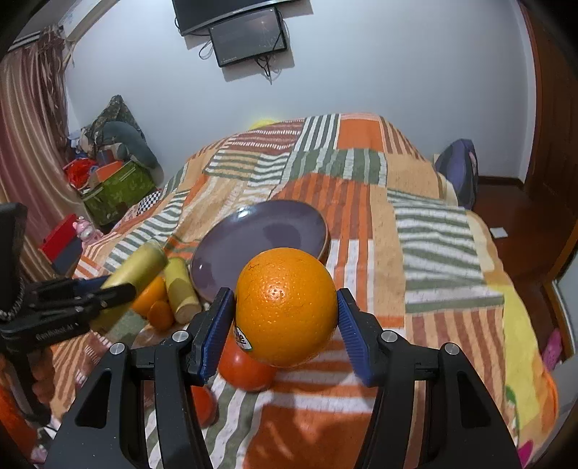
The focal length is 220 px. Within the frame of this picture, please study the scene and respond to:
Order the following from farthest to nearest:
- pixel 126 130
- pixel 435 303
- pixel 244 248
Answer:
1. pixel 126 130
2. pixel 244 248
3. pixel 435 303

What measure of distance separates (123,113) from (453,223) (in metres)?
1.856

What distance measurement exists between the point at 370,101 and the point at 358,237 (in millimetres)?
1158

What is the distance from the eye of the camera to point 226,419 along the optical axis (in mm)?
141

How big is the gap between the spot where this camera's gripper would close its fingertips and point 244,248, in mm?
192

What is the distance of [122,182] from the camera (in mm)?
1213

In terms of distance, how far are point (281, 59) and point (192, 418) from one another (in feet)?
4.467

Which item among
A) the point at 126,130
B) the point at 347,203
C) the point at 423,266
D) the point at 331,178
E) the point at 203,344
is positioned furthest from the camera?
the point at 126,130

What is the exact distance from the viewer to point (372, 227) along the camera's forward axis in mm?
279

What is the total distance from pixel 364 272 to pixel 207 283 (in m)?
0.190

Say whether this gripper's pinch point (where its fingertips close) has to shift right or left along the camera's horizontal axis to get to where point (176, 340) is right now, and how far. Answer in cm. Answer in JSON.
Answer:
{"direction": "left", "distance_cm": 4.1}

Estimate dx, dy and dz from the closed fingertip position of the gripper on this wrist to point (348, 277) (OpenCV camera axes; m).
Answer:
(0.068, 0.003, 0.094)

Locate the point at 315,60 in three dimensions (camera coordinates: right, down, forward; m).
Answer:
(0.181, -0.968, 0.912)

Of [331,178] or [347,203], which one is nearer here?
[347,203]

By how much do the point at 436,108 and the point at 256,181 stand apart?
1282 mm

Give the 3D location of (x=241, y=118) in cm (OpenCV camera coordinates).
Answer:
(-25.0, -73.5, 119.8)

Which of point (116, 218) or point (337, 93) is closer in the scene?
point (337, 93)

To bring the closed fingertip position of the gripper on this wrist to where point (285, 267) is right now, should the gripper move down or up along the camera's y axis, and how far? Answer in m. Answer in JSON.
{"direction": "up", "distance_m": 0.023}

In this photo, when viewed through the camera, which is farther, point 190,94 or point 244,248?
point 190,94

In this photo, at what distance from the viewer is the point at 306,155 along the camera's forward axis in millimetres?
476

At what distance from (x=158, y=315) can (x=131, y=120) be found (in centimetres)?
164.5

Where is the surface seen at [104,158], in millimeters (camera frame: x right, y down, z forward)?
(-1226, -557, 1097)

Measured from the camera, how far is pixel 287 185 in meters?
0.421

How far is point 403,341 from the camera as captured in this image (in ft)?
0.226

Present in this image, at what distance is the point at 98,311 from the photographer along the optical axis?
12.5cm

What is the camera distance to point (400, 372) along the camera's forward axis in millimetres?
54

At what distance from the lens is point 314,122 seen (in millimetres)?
580
